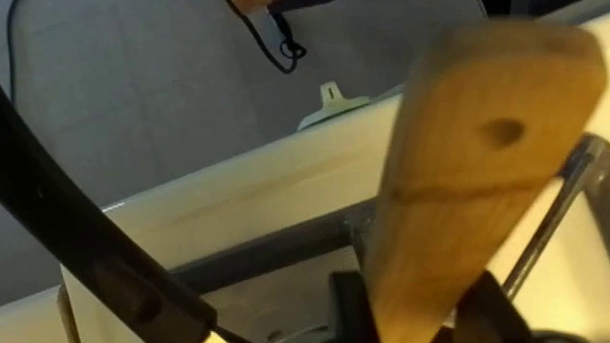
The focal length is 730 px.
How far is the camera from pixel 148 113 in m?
1.533

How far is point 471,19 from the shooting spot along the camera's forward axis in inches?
53.24

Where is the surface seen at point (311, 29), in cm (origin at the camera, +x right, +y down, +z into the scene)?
(1.2, -27.7, 145.1)

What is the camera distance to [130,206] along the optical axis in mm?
411

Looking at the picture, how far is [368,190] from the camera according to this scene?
38.4cm

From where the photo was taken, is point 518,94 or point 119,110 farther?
point 119,110

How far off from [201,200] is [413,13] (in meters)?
1.070

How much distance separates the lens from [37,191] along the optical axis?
27.6 centimetres

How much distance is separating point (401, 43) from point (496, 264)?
105.4 centimetres

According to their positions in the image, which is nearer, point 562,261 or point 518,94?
point 518,94

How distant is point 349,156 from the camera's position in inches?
15.23

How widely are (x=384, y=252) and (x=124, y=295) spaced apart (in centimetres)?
15.6

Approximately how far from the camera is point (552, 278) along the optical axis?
0.368m

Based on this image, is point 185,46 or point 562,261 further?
point 185,46

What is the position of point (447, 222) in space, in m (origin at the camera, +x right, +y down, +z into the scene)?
(0.026, 0.009, 0.132)

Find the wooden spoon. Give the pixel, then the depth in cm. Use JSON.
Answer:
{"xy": [459, 197], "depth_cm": 12.5}

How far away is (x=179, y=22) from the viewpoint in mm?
1550

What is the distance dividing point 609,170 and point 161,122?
1.247 metres
